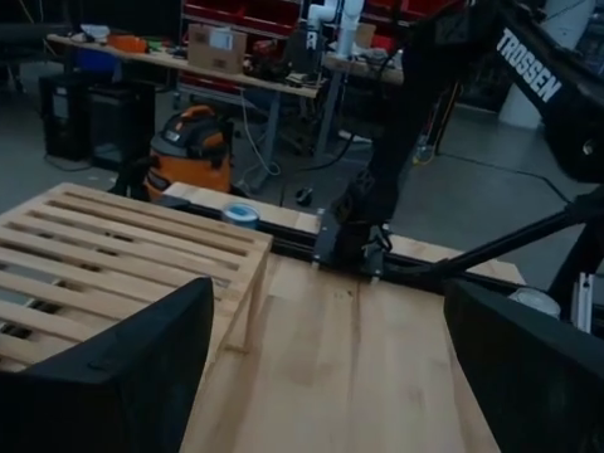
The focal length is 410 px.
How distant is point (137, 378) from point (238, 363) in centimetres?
45.9

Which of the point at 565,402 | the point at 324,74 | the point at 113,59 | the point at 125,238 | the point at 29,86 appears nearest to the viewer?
the point at 565,402

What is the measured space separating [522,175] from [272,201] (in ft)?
10.824

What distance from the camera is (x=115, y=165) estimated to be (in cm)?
271.2

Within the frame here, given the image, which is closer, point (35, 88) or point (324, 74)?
point (324, 74)

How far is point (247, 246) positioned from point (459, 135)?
19.510 feet

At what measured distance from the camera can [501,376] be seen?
3.28 inches

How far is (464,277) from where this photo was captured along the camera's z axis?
2.424 feet

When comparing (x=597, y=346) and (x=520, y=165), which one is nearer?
(x=597, y=346)

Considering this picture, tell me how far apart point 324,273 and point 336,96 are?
2378mm

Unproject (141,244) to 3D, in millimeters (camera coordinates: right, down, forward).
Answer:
(-155, 18, 392)

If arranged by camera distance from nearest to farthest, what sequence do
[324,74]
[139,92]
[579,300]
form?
[579,300], [139,92], [324,74]

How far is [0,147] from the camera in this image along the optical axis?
9.007 feet

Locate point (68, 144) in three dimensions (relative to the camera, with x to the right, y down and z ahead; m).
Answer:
(-1.559, -0.550, 2.695)

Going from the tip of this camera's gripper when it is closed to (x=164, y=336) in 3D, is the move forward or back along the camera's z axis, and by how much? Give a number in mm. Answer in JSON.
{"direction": "back", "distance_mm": 37}

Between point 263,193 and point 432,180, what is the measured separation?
1.827 meters

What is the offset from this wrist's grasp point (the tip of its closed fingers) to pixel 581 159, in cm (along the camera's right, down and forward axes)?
(21.2, -7.3, 21.2)

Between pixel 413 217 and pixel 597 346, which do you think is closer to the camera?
pixel 597 346

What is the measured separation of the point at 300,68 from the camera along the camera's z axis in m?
2.916

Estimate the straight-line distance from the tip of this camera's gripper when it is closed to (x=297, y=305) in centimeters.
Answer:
51.4

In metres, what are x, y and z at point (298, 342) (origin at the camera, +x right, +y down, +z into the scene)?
(-0.004, 0.157, 0.547)

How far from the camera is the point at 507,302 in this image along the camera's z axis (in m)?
0.090

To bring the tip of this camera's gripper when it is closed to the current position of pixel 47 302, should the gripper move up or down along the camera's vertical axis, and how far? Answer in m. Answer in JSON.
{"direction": "down", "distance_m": 0.036}

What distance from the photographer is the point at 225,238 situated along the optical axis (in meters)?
0.423

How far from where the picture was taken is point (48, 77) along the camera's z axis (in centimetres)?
255.5

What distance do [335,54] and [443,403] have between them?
246.8 centimetres

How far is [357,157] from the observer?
3.788 meters
